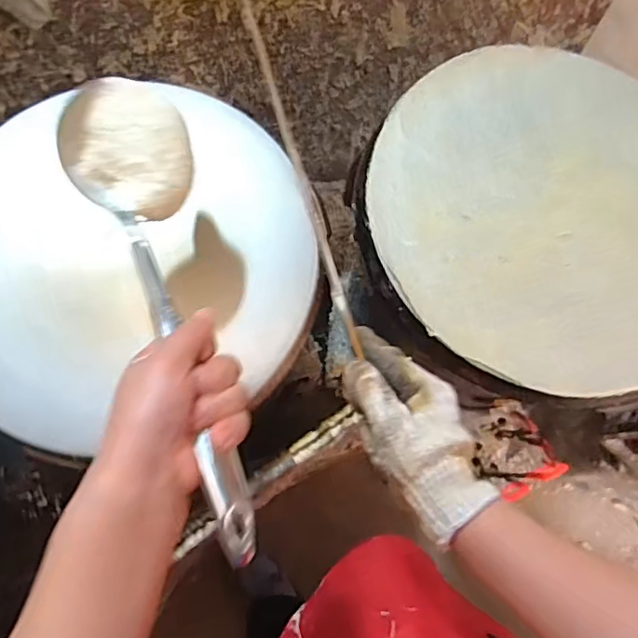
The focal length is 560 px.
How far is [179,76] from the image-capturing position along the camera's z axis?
79.6 cm

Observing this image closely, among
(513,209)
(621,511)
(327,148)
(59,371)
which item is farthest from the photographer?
(621,511)

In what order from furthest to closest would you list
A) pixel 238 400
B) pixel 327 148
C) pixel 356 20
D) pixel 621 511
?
pixel 621 511
pixel 327 148
pixel 356 20
pixel 238 400

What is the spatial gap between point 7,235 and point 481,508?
47.8 cm

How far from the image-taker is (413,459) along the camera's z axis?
0.408 m

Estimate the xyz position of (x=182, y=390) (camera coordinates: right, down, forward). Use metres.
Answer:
(-0.076, 0.039, 0.306)

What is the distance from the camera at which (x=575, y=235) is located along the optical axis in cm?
57.0

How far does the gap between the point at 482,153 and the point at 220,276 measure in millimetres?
309

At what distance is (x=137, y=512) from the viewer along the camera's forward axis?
28.2 centimetres

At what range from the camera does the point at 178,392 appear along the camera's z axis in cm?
30.5

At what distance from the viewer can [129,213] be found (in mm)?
404

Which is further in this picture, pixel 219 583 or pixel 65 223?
pixel 219 583

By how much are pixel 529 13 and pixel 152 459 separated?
873 millimetres

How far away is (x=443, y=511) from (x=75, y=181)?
0.358m

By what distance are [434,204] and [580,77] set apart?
0.240 metres

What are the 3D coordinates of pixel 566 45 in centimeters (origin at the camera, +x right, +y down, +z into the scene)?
(41.6, -46.3, 93.4)

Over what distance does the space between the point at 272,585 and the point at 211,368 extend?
100.5cm

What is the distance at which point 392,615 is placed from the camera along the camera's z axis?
596 millimetres

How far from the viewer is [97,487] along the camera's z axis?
0.279 m

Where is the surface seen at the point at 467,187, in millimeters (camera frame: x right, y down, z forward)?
(153, -138, 581)

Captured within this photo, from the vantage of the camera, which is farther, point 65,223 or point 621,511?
point 621,511

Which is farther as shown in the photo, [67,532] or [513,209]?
[513,209]

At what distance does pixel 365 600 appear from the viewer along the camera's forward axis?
671 mm
